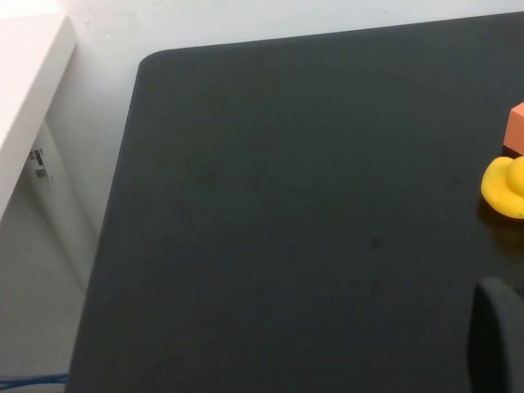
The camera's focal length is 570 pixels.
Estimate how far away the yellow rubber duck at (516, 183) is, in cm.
42.5
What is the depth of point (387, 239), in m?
0.420
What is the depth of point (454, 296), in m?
0.377
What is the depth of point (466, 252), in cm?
40.5
